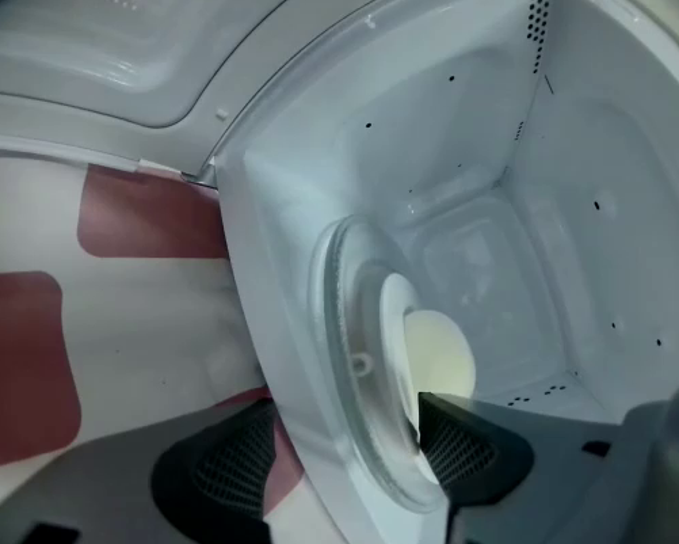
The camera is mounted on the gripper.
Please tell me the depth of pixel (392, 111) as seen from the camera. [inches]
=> 4 in
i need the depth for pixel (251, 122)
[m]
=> 0.08 m
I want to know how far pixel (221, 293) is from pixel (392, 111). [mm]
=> 146 mm
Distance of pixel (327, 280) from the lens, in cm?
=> 10 cm
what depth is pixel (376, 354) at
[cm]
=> 10 cm
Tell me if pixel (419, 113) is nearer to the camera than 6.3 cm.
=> No
